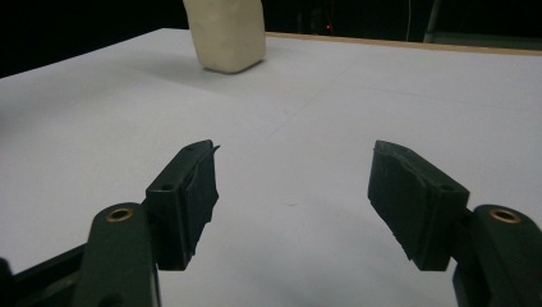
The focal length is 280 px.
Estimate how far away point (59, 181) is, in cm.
22.1
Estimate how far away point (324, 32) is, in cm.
192.3
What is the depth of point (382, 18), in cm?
152.8
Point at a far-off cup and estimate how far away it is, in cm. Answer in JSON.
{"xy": [225, 33], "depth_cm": 33.4}
